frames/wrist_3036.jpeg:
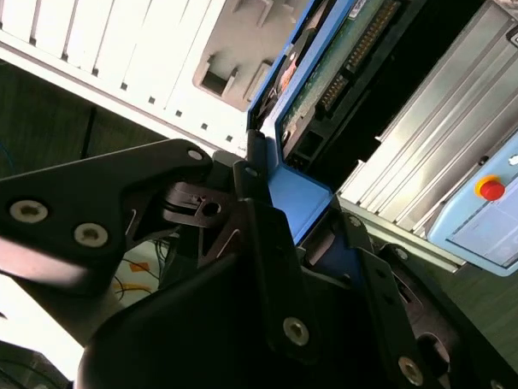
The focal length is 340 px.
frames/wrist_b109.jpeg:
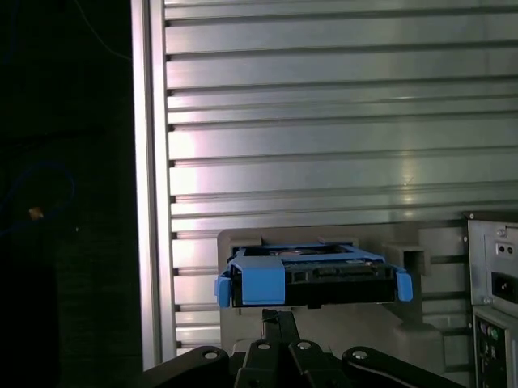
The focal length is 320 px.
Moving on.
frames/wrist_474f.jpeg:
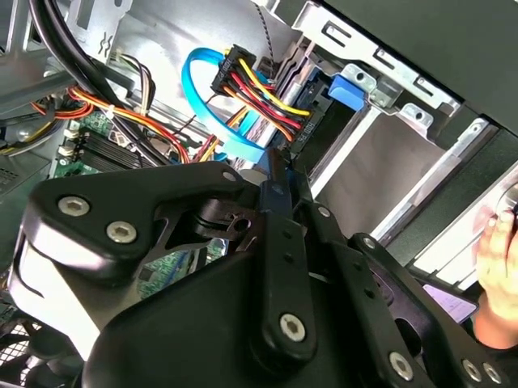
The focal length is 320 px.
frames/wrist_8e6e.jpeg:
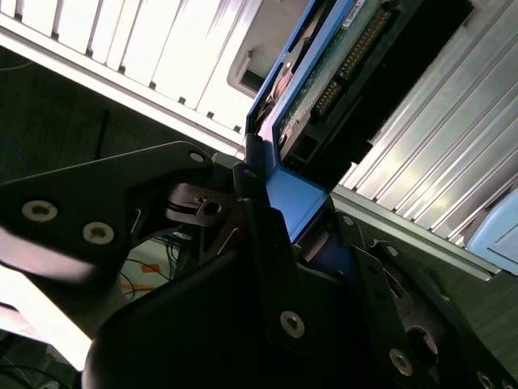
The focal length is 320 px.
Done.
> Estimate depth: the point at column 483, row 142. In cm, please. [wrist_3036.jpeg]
about 50.2 cm
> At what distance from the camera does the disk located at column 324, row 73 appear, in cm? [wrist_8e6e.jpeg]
about 13.2 cm
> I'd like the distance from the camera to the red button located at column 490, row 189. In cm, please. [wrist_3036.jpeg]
about 47.4 cm
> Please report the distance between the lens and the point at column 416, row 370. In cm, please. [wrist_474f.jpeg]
about 6.6 cm
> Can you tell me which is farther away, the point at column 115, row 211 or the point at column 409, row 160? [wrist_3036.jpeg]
the point at column 409, row 160
